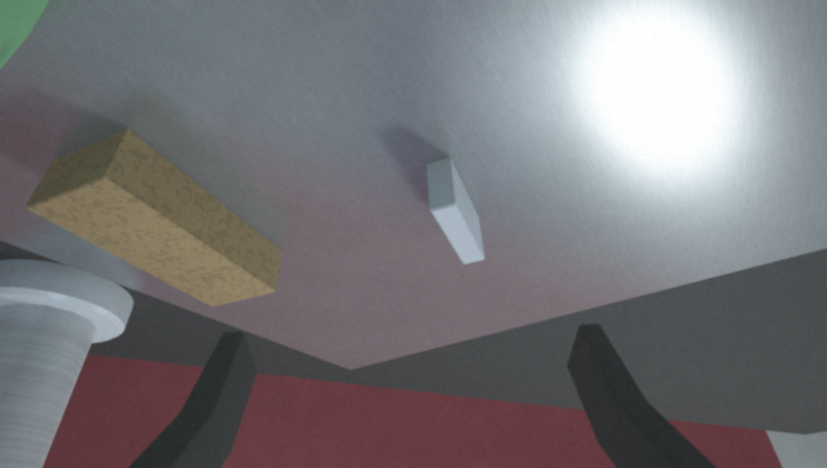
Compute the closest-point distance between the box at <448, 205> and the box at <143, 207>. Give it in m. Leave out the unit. 0.110
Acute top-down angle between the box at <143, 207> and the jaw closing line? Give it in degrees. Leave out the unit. 68
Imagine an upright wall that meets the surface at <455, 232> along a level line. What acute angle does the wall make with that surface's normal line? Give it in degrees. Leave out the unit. 0
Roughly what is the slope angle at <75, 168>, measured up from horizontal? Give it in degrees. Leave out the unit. 90
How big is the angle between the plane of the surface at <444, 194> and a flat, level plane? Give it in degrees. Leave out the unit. 90
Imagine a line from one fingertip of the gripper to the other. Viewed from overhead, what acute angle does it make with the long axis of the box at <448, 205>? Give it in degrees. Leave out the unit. 68
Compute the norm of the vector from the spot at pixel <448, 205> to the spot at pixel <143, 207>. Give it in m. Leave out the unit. 0.131
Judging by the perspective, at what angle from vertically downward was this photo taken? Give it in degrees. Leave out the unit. 55
